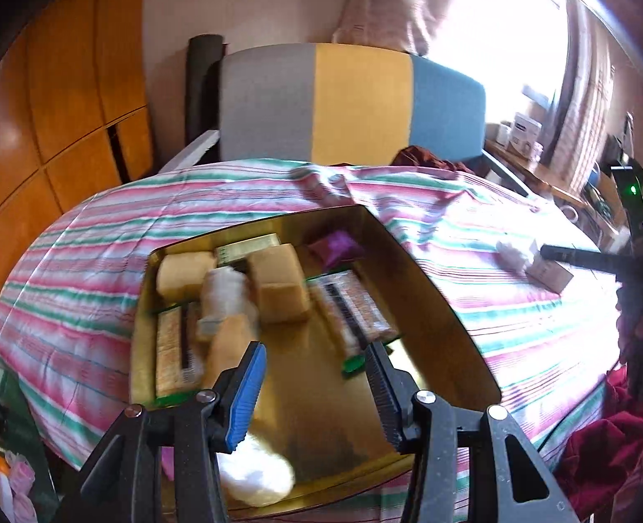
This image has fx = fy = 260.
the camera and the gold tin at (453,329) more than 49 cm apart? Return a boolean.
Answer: false
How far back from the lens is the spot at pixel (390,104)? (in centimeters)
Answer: ~81.7 cm
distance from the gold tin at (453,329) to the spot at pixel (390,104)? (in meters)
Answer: ~0.917 m
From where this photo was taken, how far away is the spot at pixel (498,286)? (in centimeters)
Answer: ~30.5 cm
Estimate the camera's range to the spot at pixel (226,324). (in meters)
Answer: ~0.161 m
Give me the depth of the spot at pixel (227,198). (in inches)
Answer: ~16.6 in
